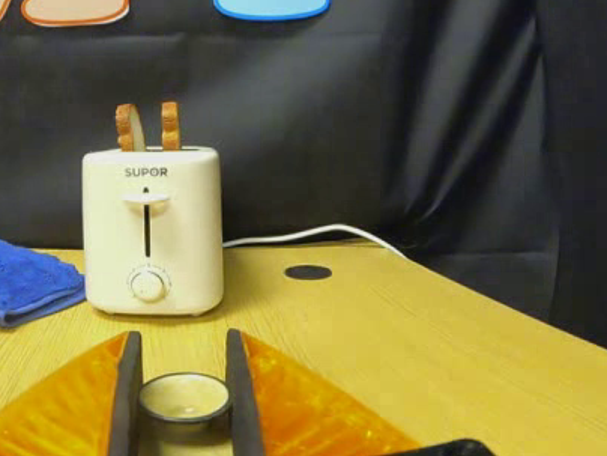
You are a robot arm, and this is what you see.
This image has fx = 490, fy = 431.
Distance between the cream toaster seen at [150, 229] and the teacup lid seen at [185, 399] please
Reply in plain English.
I'd say 0.308 metres.

Measure the point at [239, 270] to the point at [430, 169], straight line. Reply in plain English.
I get 0.332 metres.

Distance from the point at [465, 185] to the point at [247, 273]? Reply in plain English.
The distance is about 0.376 metres.

What's the distance to the point at [247, 273] from the camera position? Reply in plain English.
That's 0.617 metres.

Camera distance of the point at [430, 169]? Reply in plain English.
The camera is 0.721 metres from the point at [430, 169].

